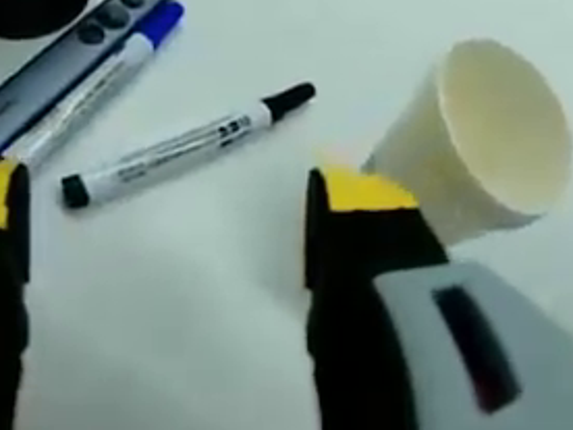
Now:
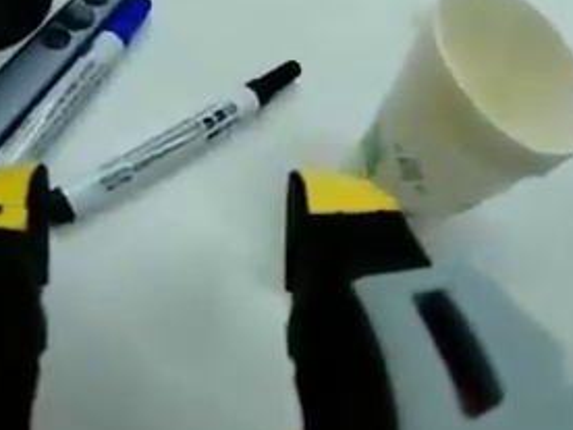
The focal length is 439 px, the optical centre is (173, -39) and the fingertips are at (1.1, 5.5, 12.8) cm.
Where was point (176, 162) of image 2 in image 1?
[189, 164]
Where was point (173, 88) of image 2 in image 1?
[195, 93]
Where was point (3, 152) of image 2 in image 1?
[28, 137]
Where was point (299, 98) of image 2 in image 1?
[310, 119]
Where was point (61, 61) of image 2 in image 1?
[93, 56]
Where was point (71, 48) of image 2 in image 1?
[104, 46]
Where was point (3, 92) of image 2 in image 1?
[36, 78]
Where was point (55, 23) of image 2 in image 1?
[91, 19]
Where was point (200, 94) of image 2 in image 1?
[219, 103]
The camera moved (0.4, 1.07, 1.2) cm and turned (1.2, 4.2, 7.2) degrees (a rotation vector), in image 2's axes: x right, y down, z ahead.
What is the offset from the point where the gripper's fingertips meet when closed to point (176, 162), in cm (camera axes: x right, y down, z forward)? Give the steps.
Match in image 1: (189, 164)
Lens distortion: too large to triangulate
Estimated depth ≈ 16.7 cm
Right of the camera ≈ 0.1 cm
Down from the camera ≈ 8.2 cm
Offset = (right, down, depth) − fingertips = (0.1, 8.2, 16.7) − (1.1, 5.5, 12.8) = (-1.0, 2.7, 3.9) cm
Would the fingertips close on that exact spot? no
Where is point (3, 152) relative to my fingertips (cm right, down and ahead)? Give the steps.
Match in image 1: (28, 137)
Lens distortion: too large to triangulate
Estimated depth ≈ 14.9 cm
Right of the camera ≈ -6.6 cm
Down from the camera ≈ 7.4 cm
Offset = (right, down, depth) − fingertips = (-6.6, 7.4, 14.9) − (1.1, 5.5, 12.8) = (-7.7, 1.9, 2.1) cm
Would the fingertips close on that exact spot? no
